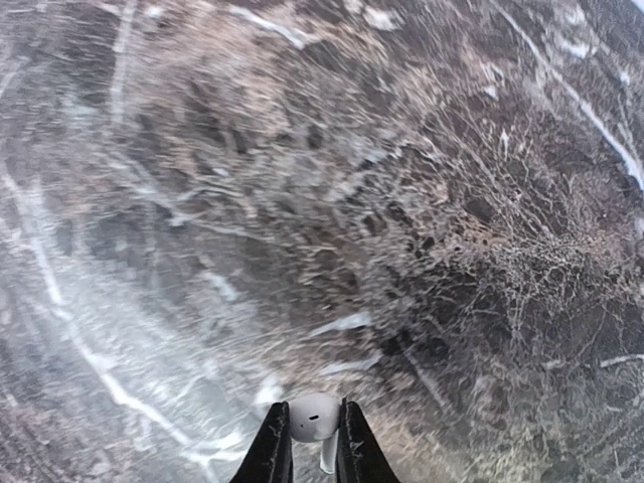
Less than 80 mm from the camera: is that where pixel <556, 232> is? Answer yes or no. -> No.
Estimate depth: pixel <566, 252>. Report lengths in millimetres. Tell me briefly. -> The z-distance from the camera to pixel <566, 252> is 123 mm.
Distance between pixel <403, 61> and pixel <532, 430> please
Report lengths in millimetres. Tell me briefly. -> The real-world distance between pixel <403, 61> and pixel <532, 430> is approximately 175 mm.
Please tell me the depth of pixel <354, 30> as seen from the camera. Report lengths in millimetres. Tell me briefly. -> The distance from the camera to pixel <354, 30> is 127 mm.
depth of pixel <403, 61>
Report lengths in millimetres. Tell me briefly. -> The estimated depth of pixel <403, 61> from the camera is 127 mm.
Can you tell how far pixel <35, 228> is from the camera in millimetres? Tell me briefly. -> In camera coordinates, pixel <35, 228> has a depth of 132 mm.
